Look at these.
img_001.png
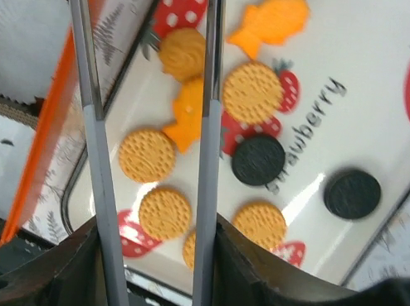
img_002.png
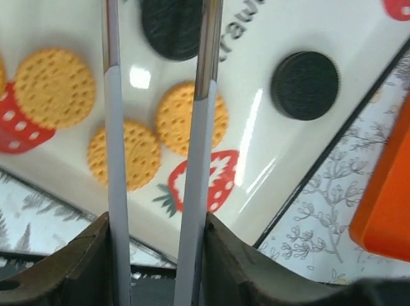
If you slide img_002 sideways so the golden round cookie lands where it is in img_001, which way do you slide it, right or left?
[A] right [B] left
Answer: [A] right
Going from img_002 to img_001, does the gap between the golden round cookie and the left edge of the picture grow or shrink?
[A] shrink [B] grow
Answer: [B] grow
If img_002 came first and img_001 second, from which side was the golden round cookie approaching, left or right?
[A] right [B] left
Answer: [B] left
